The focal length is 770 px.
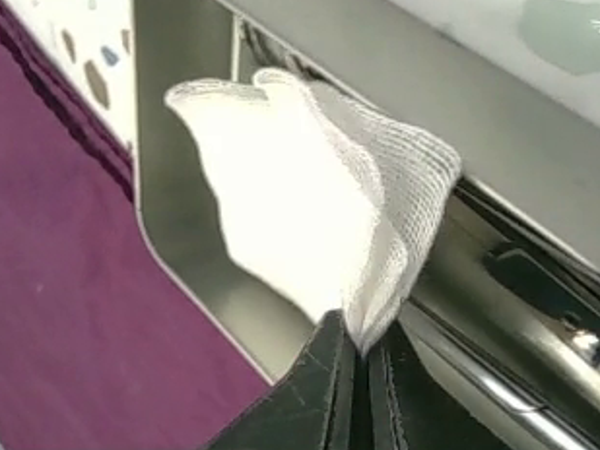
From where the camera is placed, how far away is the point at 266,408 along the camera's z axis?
95 mm

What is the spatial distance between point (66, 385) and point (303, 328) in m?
0.322

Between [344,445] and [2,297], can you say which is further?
[2,297]

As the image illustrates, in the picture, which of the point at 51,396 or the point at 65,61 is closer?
the point at 65,61

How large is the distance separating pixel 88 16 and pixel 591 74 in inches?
7.65

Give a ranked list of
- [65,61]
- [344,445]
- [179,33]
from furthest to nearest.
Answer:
[65,61] → [179,33] → [344,445]

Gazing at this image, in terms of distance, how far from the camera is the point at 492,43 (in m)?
0.133

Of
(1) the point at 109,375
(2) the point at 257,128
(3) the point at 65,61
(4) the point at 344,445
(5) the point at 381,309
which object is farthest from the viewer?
(1) the point at 109,375

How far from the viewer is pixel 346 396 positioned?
0.326 feet

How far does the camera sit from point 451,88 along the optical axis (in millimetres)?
125

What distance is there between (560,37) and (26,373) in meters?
0.520

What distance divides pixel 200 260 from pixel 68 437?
367 millimetres

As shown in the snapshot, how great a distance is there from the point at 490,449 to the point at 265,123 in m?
0.087

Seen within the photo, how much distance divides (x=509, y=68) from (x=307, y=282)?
0.223ft

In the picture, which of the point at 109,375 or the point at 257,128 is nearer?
the point at 257,128

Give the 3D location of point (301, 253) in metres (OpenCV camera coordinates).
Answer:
(0.001, 0.006, 0.168)

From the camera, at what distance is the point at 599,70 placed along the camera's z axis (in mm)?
118

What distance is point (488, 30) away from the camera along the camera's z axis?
13.3 cm

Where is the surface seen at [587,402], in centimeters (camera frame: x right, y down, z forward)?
(5.4, 3.3, 13.7)

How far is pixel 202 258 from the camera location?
0.212 meters

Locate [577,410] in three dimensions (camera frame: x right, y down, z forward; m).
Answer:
(0.053, 0.035, 0.140)

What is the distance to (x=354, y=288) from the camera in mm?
124

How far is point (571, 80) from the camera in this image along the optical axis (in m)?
0.122
